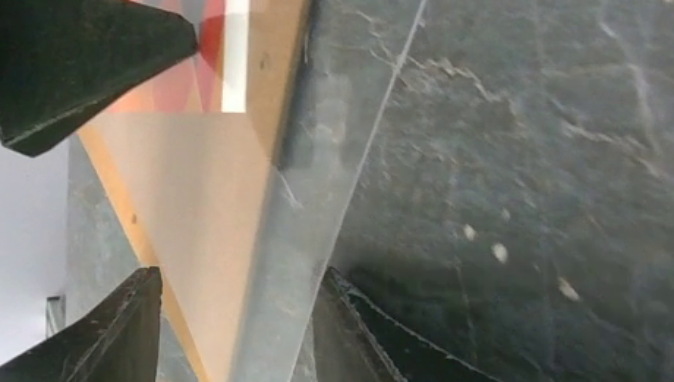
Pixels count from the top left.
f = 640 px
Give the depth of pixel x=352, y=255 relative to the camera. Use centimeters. The camera is 14.5 centimetres from pixel x=352, y=255.
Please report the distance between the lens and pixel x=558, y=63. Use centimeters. That's 9.9 centimetres.
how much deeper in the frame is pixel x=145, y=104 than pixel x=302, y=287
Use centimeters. Close to 9.5 centimetres.
